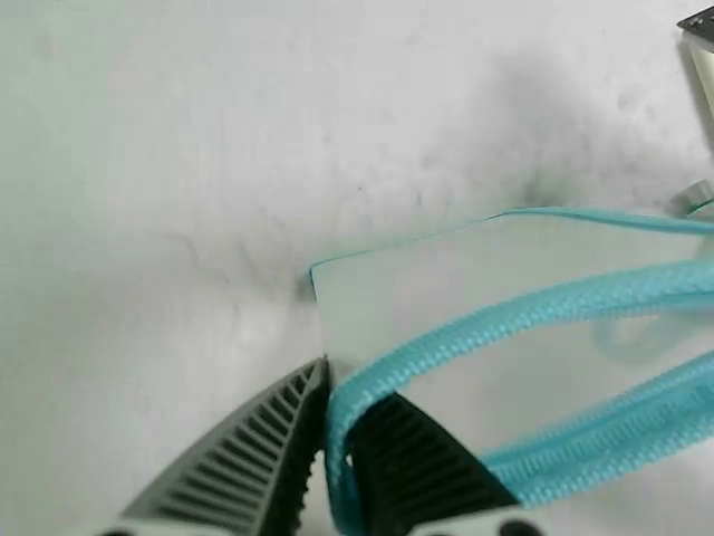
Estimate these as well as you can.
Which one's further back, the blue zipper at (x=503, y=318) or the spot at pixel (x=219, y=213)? spot at pixel (x=219, y=213)
